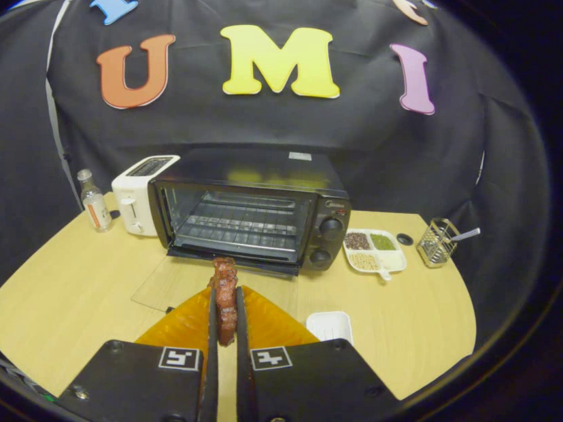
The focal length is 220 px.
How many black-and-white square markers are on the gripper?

There are two square markers on the gripper.

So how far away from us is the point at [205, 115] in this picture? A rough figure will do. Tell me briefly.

The point at [205, 115] has a depth from the camera of 0.59 meters.

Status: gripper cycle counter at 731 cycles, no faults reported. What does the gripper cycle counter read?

The gripper cycle counter reads 731 cycles.

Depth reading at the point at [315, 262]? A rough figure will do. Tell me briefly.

The camera sees the point at [315, 262] at a depth of 0.38 meters.

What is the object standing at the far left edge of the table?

It is a small clear bottle.

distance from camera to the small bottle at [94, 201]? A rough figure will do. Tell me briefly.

From the lens, the small bottle at [94, 201] is about 0.41 meters away.

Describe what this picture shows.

A gripper holds a reddish-brown piece of food in front of a countertop oven on a wooden table, with colourful letters on a black curtain behind.

